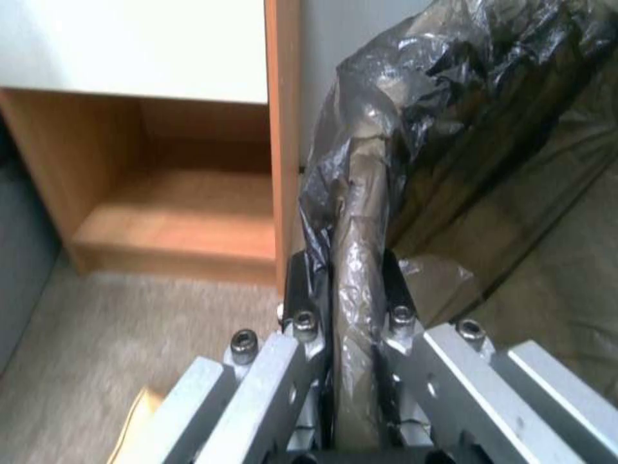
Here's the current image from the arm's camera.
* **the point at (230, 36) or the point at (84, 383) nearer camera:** the point at (230, 36)
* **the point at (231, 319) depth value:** 53.1 cm
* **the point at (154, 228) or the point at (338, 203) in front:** the point at (338, 203)
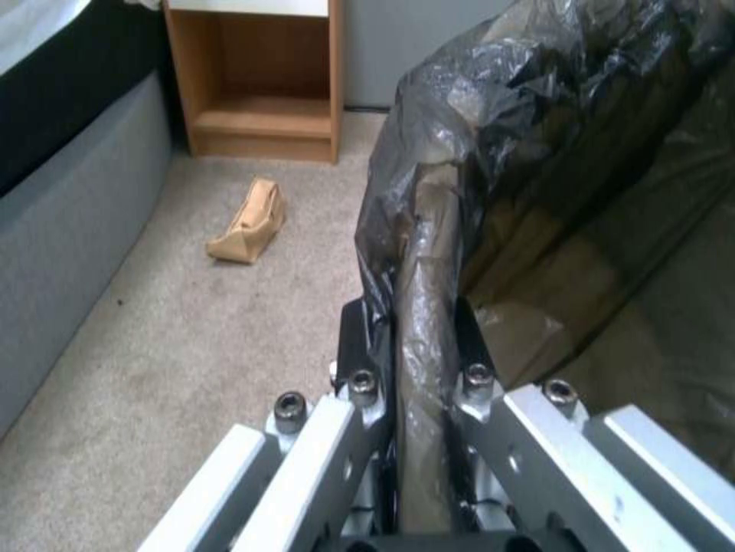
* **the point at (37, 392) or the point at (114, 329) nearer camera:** the point at (37, 392)
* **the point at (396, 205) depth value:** 12.4 cm
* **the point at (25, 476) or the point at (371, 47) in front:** the point at (25, 476)
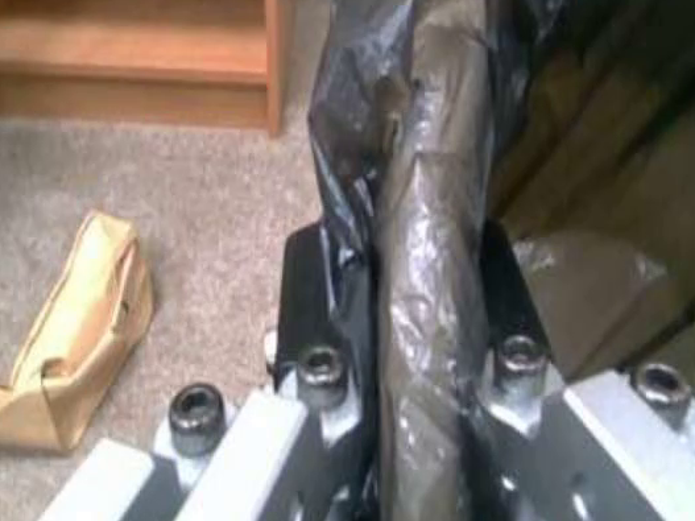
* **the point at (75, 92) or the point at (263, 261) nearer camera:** the point at (263, 261)
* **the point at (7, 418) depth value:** 49.2 cm
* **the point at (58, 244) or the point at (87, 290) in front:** the point at (87, 290)
